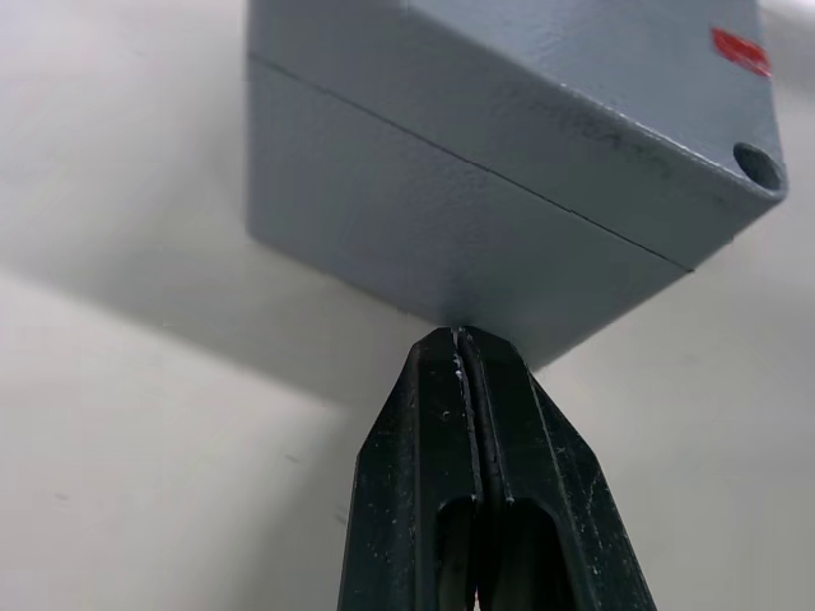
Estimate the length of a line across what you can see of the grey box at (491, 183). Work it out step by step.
True size ≈ 8.1 cm
Edges: (250, 183), (785, 183)
Size in pixels = 785 − 250 = 535 px
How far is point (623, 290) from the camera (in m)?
0.079
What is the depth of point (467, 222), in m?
0.077
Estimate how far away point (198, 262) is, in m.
0.100
